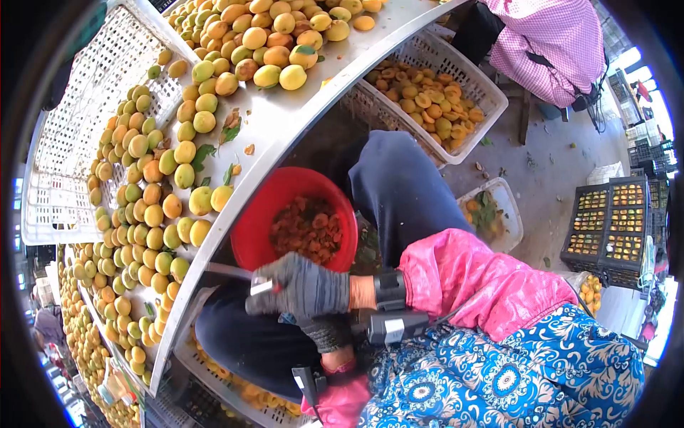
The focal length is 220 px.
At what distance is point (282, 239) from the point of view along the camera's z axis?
65.8 centimetres

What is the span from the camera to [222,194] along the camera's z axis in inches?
11.57

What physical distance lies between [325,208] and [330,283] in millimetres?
448

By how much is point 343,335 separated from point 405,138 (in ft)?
0.98

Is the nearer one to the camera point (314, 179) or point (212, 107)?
point (212, 107)

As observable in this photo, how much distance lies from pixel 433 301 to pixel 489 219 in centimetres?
67.3

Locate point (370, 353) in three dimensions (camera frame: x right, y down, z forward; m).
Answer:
(0.034, 0.214, 0.332)

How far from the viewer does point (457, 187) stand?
28.52 inches

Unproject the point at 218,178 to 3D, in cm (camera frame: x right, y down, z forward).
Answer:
(-23.1, -8.7, 33.0)

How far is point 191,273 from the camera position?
0.28 metres

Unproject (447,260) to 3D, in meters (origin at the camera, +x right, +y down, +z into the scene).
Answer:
(0.121, 0.041, 0.252)

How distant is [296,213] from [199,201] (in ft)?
1.26

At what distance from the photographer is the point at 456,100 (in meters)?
0.53

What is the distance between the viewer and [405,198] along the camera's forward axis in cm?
26.1

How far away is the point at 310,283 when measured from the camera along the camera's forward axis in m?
0.23

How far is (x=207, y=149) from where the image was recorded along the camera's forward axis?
1.073 feet

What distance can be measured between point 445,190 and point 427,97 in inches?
16.54

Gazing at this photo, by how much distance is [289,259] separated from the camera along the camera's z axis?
237 millimetres

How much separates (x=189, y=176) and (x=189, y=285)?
19.0 centimetres
